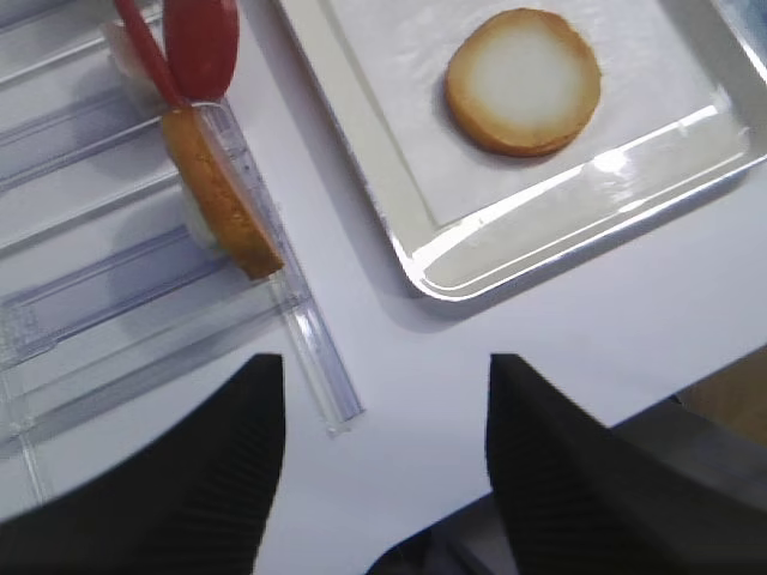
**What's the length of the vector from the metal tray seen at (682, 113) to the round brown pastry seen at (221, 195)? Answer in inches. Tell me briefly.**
Roughly 11.6 in in a straight line.

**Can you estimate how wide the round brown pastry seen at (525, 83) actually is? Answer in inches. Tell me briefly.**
I'd estimate 3.7 in.

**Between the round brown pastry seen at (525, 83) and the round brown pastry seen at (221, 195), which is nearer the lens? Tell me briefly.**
The round brown pastry seen at (221, 195) is nearer the lens.

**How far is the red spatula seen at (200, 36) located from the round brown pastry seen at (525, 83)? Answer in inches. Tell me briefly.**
About 7.6 in apart.

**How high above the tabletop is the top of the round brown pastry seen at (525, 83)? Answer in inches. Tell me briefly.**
It reaches 0.8 in.

